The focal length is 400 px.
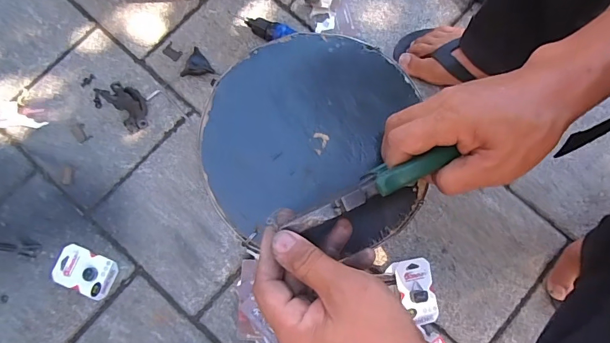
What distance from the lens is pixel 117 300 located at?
64.3cm

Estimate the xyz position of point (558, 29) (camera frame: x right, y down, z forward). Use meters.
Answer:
(0.323, -0.181, 0.512)

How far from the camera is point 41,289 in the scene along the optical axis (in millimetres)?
644

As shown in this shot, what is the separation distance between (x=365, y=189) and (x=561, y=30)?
0.38 meters

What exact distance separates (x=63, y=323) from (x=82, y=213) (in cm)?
17.4

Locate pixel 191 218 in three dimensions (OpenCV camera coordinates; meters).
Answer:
(-0.188, 0.078, 0.669)

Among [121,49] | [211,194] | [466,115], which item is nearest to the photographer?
[466,115]

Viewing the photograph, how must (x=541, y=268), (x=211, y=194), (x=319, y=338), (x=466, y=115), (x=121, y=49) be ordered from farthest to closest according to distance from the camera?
(x=121, y=49) > (x=541, y=268) > (x=211, y=194) > (x=466, y=115) > (x=319, y=338)

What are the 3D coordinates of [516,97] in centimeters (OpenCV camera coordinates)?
(16.0, -5.6, 30.5)

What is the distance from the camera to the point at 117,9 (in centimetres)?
73.9

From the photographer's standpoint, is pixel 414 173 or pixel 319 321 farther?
pixel 414 173

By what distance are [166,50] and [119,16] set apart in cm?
11.2

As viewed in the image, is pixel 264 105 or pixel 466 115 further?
pixel 264 105

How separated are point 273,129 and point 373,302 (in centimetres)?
20.1

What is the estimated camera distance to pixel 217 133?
1.310 ft

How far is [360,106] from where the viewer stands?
16.11 inches

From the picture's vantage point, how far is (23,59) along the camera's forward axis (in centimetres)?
72.1

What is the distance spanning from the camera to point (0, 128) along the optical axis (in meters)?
0.70

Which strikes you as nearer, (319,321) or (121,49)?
(319,321)

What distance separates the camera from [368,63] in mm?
416

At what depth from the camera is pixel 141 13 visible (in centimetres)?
74.0

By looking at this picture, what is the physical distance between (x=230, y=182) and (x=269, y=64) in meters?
0.13

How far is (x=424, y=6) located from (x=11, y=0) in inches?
30.00
